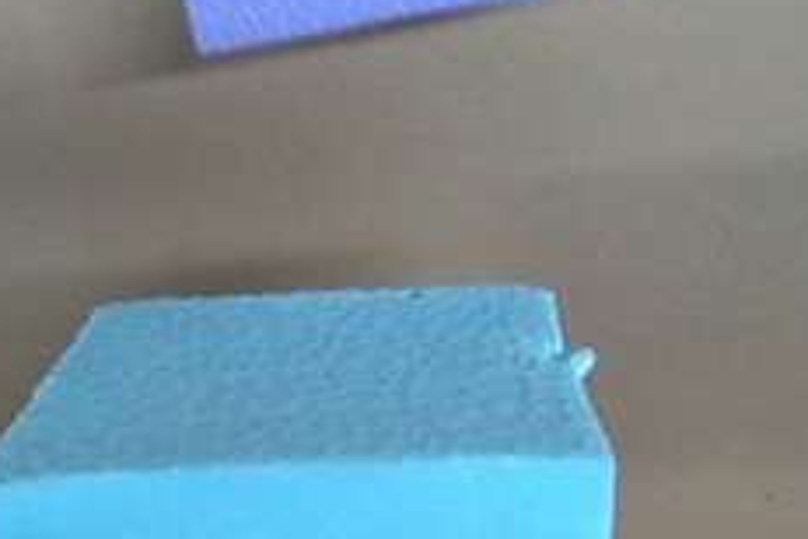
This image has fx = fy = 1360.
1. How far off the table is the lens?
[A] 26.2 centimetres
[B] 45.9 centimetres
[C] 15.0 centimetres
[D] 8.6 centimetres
[A]
